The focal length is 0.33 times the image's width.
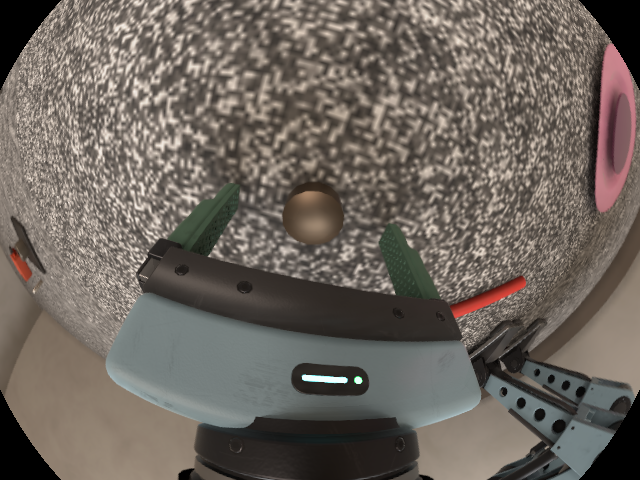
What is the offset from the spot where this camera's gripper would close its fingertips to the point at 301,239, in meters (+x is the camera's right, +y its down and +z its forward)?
(-0.009, 0.018, 0.002)

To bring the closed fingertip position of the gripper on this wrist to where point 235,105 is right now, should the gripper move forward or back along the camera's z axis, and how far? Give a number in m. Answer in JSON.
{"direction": "back", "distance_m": 0.037}

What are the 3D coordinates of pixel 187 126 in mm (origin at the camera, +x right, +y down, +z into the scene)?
(-97, -83, 120)

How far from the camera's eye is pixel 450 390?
0.143 feet

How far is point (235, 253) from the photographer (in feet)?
0.621

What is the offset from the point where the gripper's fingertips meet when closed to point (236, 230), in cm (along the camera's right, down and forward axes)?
(-6.8, 1.0, 2.3)

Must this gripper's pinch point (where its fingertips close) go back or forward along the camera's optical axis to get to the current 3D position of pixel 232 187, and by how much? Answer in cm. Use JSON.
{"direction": "back", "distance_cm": 2.2}

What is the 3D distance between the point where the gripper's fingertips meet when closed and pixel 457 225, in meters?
0.134

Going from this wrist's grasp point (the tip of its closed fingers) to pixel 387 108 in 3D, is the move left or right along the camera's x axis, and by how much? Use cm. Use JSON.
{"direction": "right", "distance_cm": 4.9}

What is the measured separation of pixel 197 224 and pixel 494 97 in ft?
0.728

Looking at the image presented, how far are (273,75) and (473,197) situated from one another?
7.30 inches

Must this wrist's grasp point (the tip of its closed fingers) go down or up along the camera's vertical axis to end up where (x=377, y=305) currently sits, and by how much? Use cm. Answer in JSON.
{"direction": "down", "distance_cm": 4.0}

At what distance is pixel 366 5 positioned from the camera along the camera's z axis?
2.86 inches

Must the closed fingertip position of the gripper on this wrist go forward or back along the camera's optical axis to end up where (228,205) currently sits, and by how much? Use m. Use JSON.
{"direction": "back", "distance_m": 0.030}

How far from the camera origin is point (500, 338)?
300 mm

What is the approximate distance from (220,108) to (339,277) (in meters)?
0.179

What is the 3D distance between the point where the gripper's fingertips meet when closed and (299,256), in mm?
53

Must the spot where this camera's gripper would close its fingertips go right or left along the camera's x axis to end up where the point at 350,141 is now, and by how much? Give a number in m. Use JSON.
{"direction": "right", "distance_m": 0.025}

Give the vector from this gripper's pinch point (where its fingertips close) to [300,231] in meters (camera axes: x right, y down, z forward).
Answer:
(-0.009, 0.012, -0.005)

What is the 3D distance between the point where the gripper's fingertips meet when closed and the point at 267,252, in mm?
64
